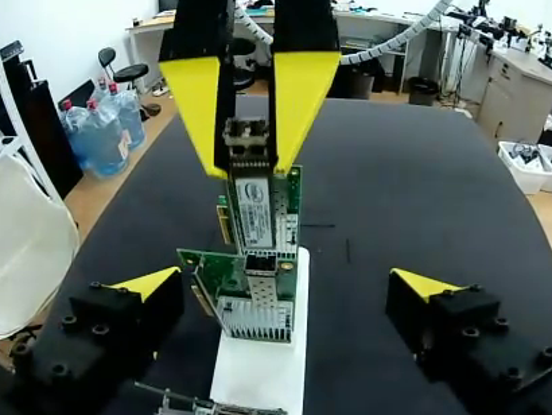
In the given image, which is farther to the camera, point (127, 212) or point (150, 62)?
point (150, 62)

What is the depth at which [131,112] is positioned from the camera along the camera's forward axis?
166.0 cm

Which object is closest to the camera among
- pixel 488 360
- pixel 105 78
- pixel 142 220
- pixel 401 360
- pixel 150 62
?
pixel 488 360

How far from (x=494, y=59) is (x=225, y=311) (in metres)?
2.149

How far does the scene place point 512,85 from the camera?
1197mm

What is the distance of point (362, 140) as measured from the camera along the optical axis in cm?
47.8

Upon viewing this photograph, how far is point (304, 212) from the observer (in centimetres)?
36.9

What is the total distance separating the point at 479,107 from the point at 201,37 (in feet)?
7.522

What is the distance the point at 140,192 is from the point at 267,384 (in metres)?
0.324

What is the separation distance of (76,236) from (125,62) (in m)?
2.234

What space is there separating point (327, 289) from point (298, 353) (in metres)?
0.080

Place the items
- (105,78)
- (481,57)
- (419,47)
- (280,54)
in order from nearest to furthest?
(280,54) < (481,57) < (105,78) < (419,47)

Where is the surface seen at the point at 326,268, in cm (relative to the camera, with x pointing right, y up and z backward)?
(5.6, -6.9, -30.8)

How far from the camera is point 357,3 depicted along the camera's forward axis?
6.811ft

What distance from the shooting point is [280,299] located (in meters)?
0.170

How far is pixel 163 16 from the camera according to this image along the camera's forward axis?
2.222 m

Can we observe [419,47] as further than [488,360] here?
Yes

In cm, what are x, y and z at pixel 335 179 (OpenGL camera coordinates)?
(8.8, 4.0, -41.0)

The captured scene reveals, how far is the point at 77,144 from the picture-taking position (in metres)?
1.497

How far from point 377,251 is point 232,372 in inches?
8.25

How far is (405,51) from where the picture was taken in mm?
2023

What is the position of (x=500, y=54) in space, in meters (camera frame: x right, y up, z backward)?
(1.484, 0.942, -1.215)

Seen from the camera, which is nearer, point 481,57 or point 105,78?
point 481,57
